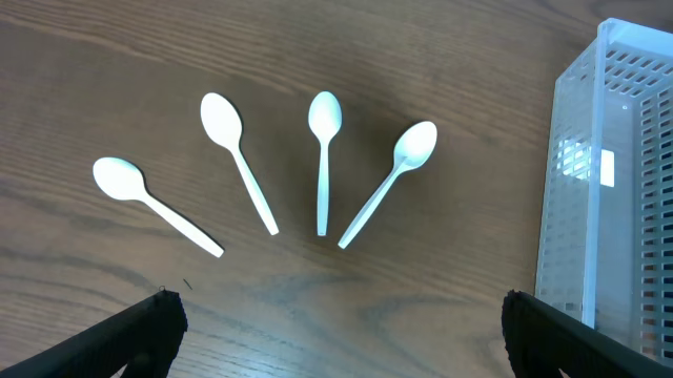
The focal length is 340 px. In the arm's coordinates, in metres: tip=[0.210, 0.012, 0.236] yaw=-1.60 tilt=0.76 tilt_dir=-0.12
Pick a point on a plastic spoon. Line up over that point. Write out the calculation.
Plastic spoon: at (221, 119)
Spot straight below the gripper: (317, 300)
Gap right in the picture ≈ -0.107 m
Gap up in the picture ≈ 0.185 m
Picture right, in the arm's axes = (cos(yaw), sin(yaw)) = (cos(-1.60), sin(-1.60)) = (-0.029, -1.000)
Picture up, in the arm's axes = (-sin(yaw), cos(yaw)) = (1.000, -0.029)
Move = gap right × picture right + gap up × picture up = -0.107 × (-0.029, -1.000) + 0.185 × (1.000, -0.029) = (0.188, 0.102) m
Target = tip + move = (0.210, 0.012) + (0.188, 0.102) = (0.398, 0.114) m
Distance to move = √(0.188² + 0.102²) = 0.214 m
Lined up before moving (within 0.02 m)? 0.214 ≥ 0.02, so no
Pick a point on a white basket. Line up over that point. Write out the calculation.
White basket: at (606, 234)
Spot straight below the gripper: (317, 300)
Gap right in the picture ≈ 0.313 m
Gap up in the picture ≈ 0.069 m
Picture right, in the arm's axes = (cos(yaw), sin(yaw)) = (cos(-1.60), sin(-1.60)) = (-0.029, -1.000)
Picture up, in the arm's axes = (-sin(yaw), cos(yaw)) = (1.000, -0.029)
Move = gap right × picture right + gap up × picture up = 0.313 × (-0.029, -1.000) + 0.069 × (1.000, -0.029) = (0.060, -0.315) m
Target = tip + move = (0.210, 0.012) + (0.060, -0.315) = (0.270, -0.303) m
Distance to move = √(0.060² + (-0.315)²) = 0.321 m
Lined up before moving (within 0.02 m)? 0.321 ≥ 0.02, so no
